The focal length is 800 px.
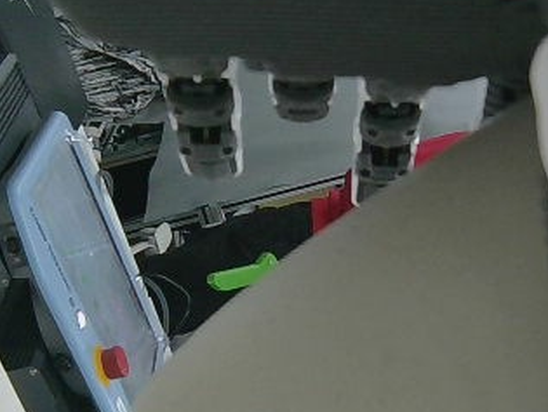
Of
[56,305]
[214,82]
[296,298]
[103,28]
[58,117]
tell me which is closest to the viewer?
[103,28]

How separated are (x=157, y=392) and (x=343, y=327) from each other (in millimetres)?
36

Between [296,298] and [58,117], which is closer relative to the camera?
[296,298]

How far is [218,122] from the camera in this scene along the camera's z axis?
0.553 feet

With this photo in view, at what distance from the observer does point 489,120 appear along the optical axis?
11.6 centimetres

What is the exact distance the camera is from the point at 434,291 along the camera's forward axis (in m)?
0.11

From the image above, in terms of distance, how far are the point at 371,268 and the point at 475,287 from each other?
0.049ft

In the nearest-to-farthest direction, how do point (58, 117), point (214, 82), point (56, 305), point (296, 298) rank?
point (296, 298) < point (214, 82) < point (56, 305) < point (58, 117)

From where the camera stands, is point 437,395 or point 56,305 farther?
point 56,305

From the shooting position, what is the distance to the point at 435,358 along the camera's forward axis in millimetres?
105

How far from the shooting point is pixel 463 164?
0.11 m

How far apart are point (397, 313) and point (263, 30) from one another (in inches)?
1.67

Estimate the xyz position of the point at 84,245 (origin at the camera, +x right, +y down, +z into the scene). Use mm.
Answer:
(-175, 38, 750)

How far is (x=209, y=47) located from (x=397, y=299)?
4.2cm

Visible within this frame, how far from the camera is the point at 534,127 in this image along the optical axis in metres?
0.11

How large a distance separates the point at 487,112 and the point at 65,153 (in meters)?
0.69

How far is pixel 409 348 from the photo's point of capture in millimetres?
106

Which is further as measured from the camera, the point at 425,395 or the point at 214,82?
the point at 214,82

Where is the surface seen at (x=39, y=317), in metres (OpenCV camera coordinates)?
(-0.191, 0.091, 0.659)

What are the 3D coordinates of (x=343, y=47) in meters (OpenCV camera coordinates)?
(0.008, -0.017, 0.089)

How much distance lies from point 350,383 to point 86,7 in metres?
0.06

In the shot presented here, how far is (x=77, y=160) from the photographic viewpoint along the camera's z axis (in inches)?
31.65

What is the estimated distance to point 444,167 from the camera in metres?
0.12
